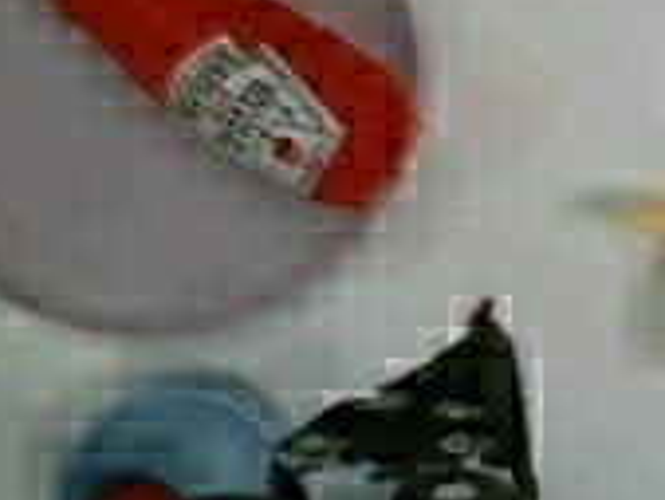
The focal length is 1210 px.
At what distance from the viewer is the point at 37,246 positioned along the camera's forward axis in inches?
23.64

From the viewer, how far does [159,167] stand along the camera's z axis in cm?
59.5

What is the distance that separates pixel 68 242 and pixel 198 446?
0.379 feet

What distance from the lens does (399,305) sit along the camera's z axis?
58.8 centimetres

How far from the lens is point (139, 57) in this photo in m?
0.553

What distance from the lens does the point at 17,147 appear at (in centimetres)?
59.5

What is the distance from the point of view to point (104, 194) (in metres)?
0.597

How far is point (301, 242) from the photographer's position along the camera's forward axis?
23.24 inches

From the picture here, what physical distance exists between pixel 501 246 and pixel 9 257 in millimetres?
235

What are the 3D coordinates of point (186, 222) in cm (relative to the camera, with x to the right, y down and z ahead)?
(-7.0, -1.3, 59.6)

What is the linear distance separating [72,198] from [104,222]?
19mm

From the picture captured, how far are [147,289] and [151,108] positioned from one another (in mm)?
87

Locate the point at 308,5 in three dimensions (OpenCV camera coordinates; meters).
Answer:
(-0.011, -0.117, 0.582)

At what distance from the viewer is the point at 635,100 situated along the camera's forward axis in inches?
22.52

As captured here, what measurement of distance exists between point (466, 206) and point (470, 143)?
0.031 m

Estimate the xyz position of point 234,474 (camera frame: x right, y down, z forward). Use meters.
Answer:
(-0.045, 0.105, 0.590)

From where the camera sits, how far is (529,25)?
0.575 m

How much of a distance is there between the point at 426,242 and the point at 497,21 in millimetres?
112
